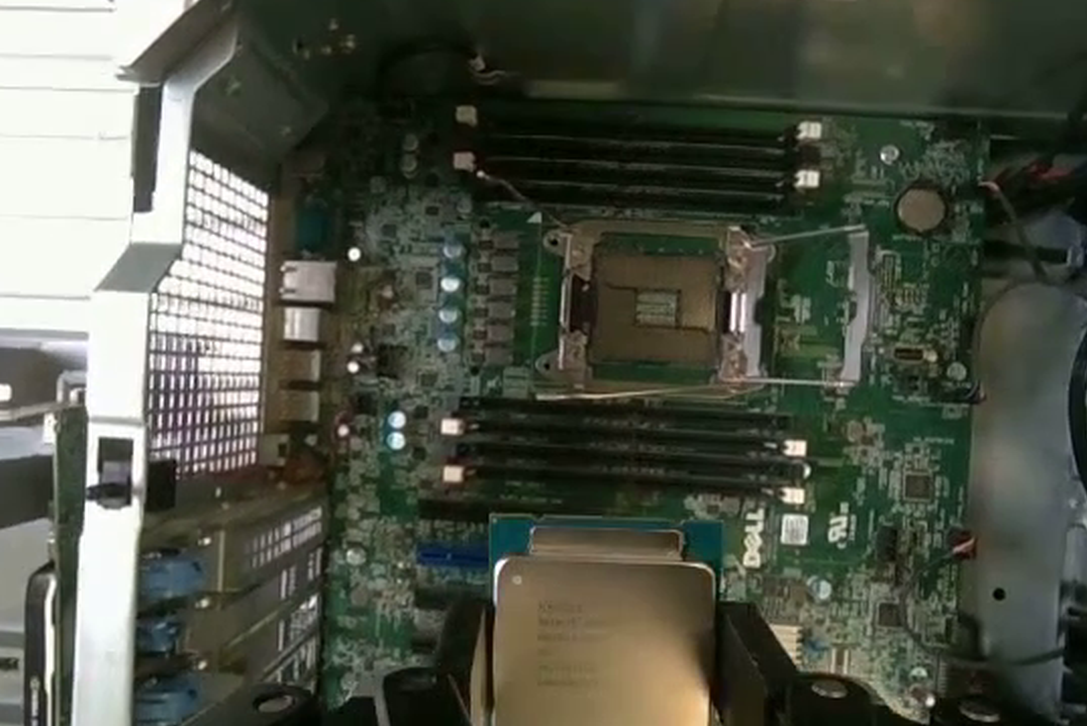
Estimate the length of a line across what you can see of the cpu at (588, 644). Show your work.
Physical size ≈ 3.9 cm
Edge pixels: (494, 638), (712, 652)
Size in pixels = √((712 - 494)² + (652 - 638)²) = 218 px
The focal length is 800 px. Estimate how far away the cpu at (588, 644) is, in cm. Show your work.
Distance from the camera = focal length × physical size / size in pixels = 800 × 3.9 / 218 = 14.3 cm
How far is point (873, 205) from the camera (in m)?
0.352
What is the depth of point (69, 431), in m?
0.315
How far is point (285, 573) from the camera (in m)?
0.317
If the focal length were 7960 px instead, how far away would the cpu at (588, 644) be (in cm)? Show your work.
Distance from the camera = focal length × physical size / size in pixels = 7960 × 3.9 / 218 = 142.4 cm
